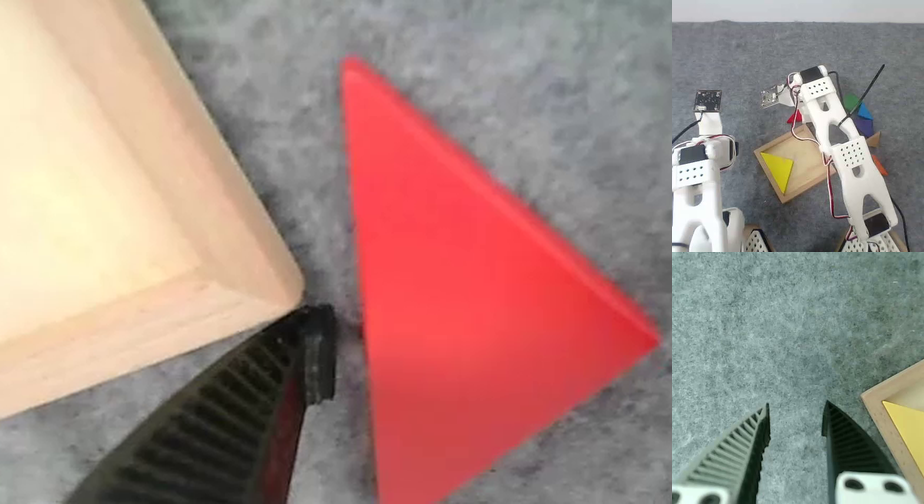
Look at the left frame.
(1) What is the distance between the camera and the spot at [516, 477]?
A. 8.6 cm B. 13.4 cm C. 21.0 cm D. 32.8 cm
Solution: B
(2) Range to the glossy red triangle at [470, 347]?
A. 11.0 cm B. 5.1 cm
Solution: A
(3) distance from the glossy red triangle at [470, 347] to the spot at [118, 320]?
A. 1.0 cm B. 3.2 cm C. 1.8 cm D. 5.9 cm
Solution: D
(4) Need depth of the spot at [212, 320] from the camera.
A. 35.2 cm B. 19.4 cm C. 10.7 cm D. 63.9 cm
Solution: C
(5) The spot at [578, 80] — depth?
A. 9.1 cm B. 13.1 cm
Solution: A
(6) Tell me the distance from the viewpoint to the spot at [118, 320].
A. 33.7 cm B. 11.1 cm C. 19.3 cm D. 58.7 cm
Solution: B
